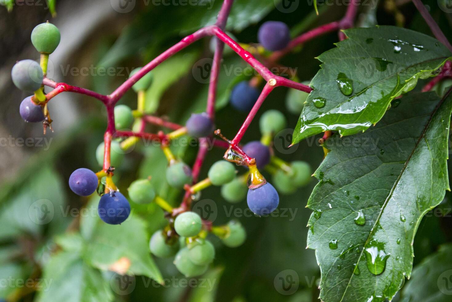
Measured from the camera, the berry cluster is 136 millimeters away.
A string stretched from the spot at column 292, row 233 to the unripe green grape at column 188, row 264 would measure 50 millimeters.
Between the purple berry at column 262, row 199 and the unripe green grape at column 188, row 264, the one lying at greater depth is the unripe green grape.
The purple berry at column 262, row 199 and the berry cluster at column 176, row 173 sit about 28 millimeters from each other.
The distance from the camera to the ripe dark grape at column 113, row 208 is 119 millimeters.
